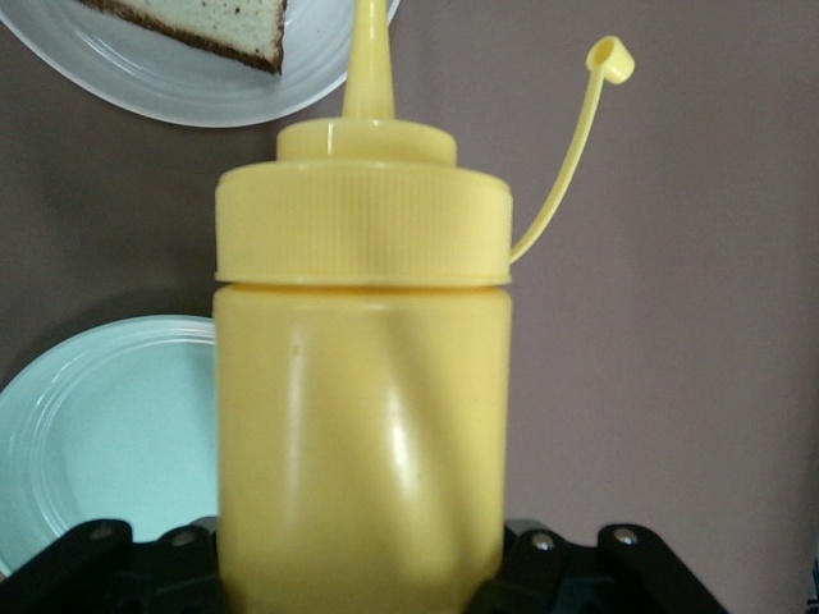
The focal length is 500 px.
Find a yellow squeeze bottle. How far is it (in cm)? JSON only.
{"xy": [362, 312], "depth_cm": 7.8}
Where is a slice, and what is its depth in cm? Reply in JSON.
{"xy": [243, 31], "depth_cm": 23.8}
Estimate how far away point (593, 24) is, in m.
0.293
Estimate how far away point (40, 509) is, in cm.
27.3
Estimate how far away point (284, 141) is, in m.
0.092
